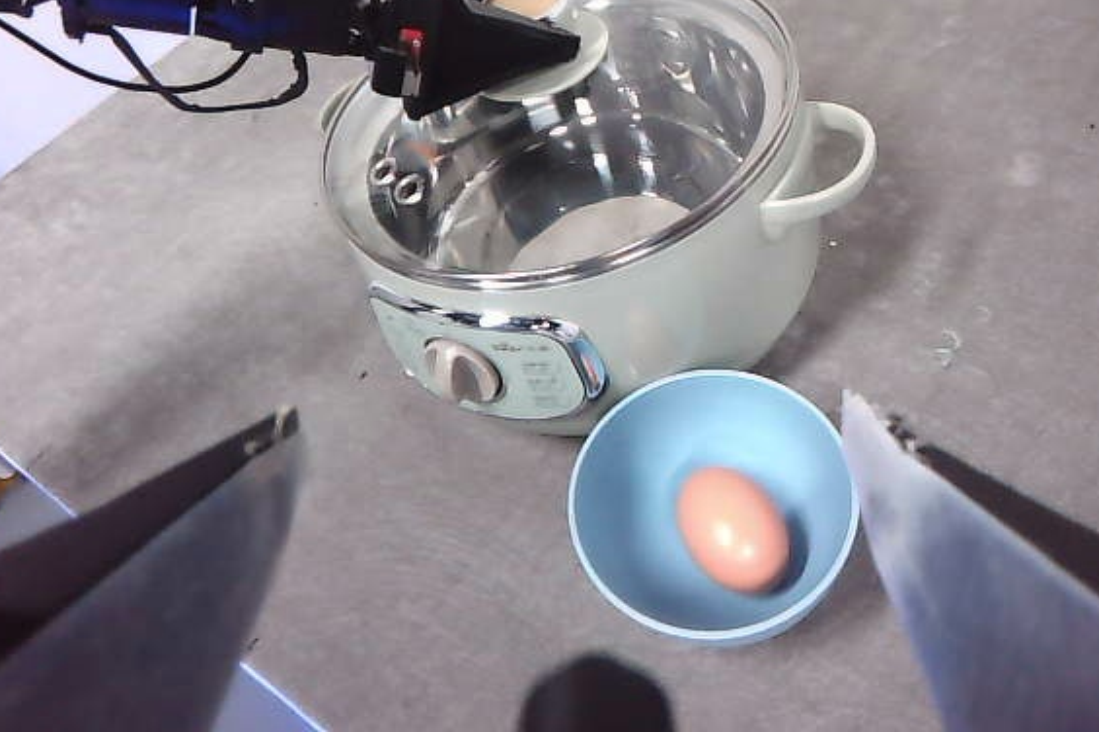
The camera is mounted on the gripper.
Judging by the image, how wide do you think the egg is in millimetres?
55 mm.
